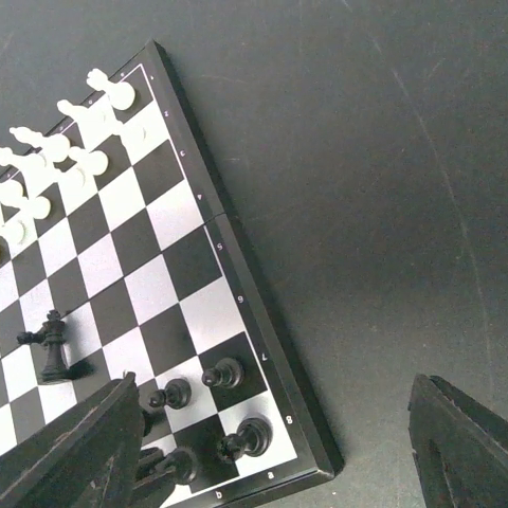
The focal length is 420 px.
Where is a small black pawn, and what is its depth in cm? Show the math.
Location: (177, 392)
Edges: (151, 394), (191, 394)
Size in the image = 191 - 151 = 40 px
True size ≈ 2.1 cm
Distance from the camera = focal length * true size / size in the image = 420 * 2.1 / 40 = 22.1 cm
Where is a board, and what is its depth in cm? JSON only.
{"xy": [137, 256], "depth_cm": 25.0}
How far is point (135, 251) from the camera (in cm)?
25.1
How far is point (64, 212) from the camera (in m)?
0.28
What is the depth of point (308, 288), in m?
0.22
